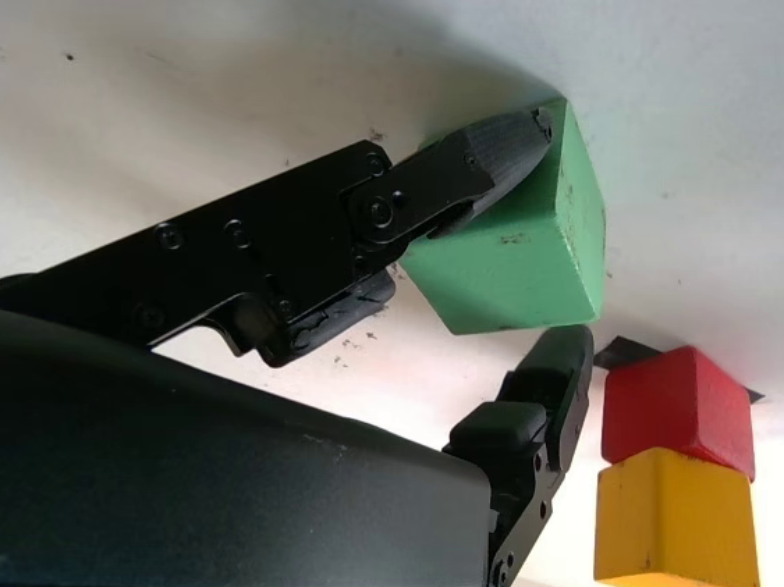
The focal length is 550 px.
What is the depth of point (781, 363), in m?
0.240
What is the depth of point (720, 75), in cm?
14.1
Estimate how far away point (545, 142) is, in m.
0.127
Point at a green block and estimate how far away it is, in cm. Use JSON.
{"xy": [517, 266], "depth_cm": 14.3}
